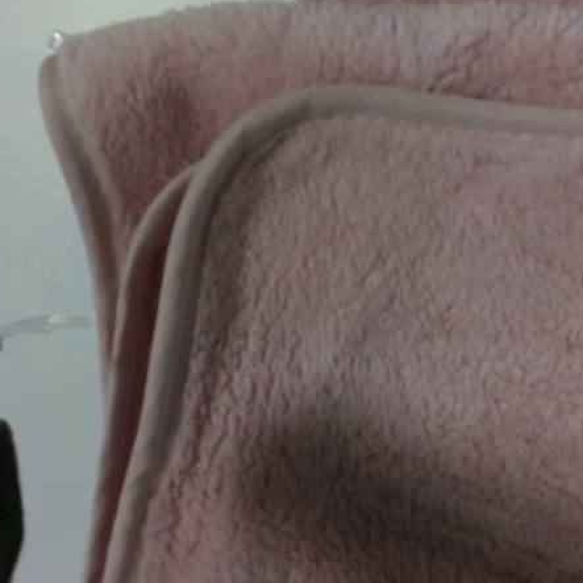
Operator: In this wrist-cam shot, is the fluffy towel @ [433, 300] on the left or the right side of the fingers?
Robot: right
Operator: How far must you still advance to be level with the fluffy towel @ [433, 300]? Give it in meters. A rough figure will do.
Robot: 0.05
